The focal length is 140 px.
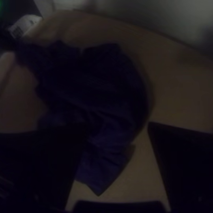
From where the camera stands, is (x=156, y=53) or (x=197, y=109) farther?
(x=156, y=53)

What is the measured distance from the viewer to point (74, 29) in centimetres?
48.5

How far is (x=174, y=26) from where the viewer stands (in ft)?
1.384

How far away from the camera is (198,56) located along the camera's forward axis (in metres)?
0.316

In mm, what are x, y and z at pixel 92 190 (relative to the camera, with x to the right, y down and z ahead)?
(-36, 186, 253)

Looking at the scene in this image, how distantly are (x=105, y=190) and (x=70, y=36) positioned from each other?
0.522m

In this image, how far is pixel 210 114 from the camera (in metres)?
0.252

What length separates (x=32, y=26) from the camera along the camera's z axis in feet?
1.942

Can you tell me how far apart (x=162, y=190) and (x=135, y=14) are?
656 mm

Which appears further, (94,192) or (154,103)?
(154,103)

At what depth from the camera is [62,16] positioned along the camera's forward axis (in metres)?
0.573

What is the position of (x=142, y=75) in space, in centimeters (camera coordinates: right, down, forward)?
(9.1, -8.0, 33.3)

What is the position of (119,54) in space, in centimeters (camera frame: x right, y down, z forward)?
(3.4, -13.6, 34.1)

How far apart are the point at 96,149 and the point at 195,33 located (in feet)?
1.692

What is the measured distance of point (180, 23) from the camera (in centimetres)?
38.8

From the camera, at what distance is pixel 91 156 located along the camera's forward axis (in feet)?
0.834

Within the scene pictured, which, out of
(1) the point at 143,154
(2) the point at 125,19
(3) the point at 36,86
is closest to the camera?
(1) the point at 143,154

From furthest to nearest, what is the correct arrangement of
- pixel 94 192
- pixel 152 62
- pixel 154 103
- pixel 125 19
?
pixel 125 19
pixel 152 62
pixel 154 103
pixel 94 192

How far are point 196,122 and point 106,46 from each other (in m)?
0.308

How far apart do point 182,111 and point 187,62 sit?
5.91 inches

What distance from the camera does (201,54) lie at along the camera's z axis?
1.041 ft

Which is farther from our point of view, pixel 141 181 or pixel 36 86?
pixel 36 86

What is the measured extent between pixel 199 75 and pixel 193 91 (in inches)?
2.24
